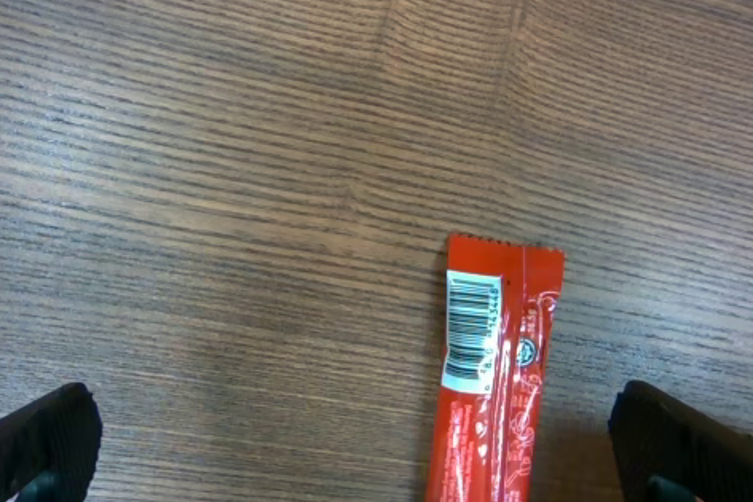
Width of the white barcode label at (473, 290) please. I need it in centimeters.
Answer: Just about 1.4 cm.
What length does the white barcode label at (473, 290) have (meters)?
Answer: It's about 0.032 m long.
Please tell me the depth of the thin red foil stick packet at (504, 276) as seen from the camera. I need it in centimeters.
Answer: The depth is 14.6 cm.
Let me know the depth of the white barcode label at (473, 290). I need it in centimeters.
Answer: Looks like 14.4 cm.
